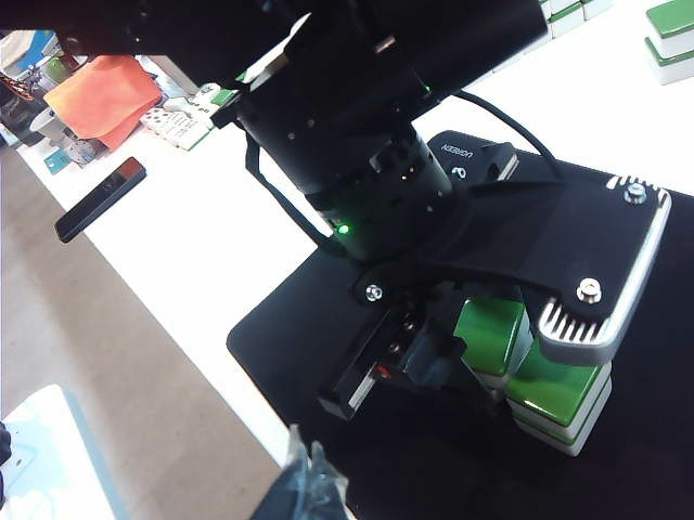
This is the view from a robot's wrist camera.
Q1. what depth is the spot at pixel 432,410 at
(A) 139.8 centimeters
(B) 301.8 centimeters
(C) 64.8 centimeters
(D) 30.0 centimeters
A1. (D)

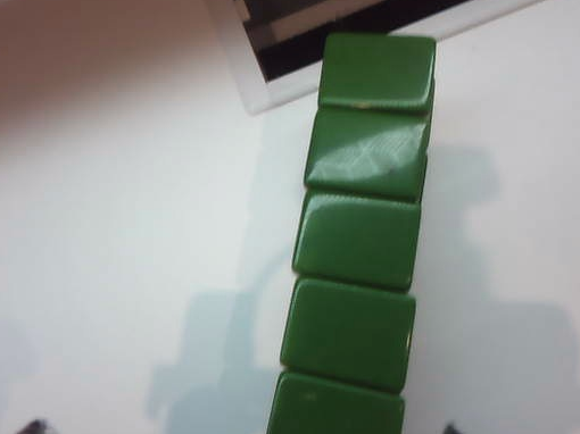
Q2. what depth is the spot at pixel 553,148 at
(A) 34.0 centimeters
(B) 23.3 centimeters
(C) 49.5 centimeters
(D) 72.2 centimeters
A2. (B)

